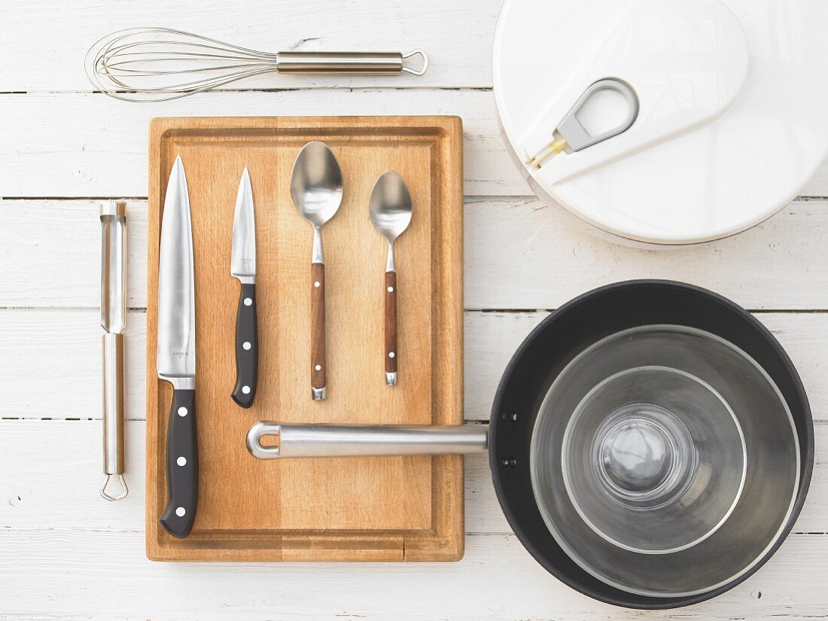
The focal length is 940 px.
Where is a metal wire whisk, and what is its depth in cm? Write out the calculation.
Location: (211, 65)
Endpoints: (84, 65), (427, 62)
Apparent size = sqrt((427 - 84)**2 + (65 - 62)**2) = 343 px
Physical size ~ 30.0 cm
Distance from the camera = focal length * physical size / apparent size = 940 * 30.0 / 343 = 82.2 cm
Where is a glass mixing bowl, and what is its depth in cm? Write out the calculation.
Location: (664, 461)
Endpoints: (619, 332), (709, 588)
Apparent size = sqrt((709 - 619)**2 + (588 - 332)**2) = 271 px
Physical size ~ 21.8 cm
Distance from the camera = focal length * physical size / apparent size = 940 * 21.8 / 271 = 75.6 cm
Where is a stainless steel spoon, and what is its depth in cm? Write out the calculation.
Location: (318, 212)
Endpoints: (315, 142), (318, 398)
Apparent size = sqrt((318 - 315)**2 + (398 - 142)**2) = 256 px
Physical size ~ 21.6 cm
Distance from the camera = focal length * physical size / apparent size = 940 * 21.6 / 256 = 79.3 cm
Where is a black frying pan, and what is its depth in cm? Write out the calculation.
Location: (532, 392)
Endpoints: (255, 455), (793, 367)
Apparent size = sqrt((793 - 255)**2 + (455 - 367)**2) = 545 px
Physical size ~ 42.4 cm
Distance from the camera = focal length * physical size / apparent size = 940 * 42.4 / 545 = 73.1 cm
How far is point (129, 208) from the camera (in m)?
0.82
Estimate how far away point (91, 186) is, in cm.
82.4
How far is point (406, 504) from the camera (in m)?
0.80
